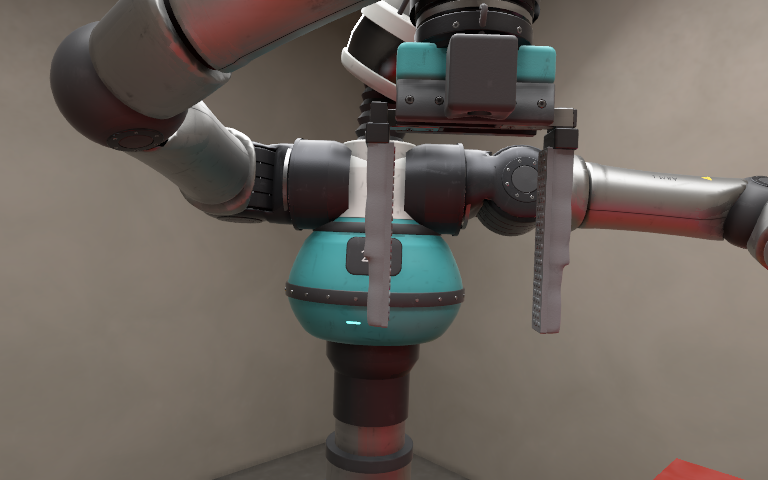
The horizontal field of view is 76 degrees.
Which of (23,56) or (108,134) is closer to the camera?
(108,134)

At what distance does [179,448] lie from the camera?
2036mm

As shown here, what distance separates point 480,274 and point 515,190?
1644mm

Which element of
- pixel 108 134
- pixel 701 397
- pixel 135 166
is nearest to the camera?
pixel 108 134

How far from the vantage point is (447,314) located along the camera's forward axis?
0.621 metres

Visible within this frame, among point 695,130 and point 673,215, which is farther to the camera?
point 695,130

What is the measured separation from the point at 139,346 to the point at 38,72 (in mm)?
1028

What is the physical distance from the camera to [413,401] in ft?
8.126

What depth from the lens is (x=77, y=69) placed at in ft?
1.044

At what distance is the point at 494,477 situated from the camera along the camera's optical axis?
213.1 cm

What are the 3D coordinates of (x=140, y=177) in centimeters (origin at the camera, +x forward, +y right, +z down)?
(189.7, -93.1, -23.9)

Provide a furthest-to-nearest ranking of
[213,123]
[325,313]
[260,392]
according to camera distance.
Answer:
[260,392] → [325,313] → [213,123]

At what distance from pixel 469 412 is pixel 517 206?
1.844m

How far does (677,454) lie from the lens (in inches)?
64.19

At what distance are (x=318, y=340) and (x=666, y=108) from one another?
1804 mm

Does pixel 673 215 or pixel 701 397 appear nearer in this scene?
pixel 673 215

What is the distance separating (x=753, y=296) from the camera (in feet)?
4.894

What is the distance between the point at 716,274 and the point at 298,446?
194.1 centimetres

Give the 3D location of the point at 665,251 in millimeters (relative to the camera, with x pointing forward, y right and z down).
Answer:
(1667, 946, 39)

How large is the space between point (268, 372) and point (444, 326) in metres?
1.864

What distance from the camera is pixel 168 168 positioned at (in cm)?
43.5

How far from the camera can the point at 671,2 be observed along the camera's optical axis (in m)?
1.667

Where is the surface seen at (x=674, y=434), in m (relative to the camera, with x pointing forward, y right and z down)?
(1.638, 0.959, 0.642)
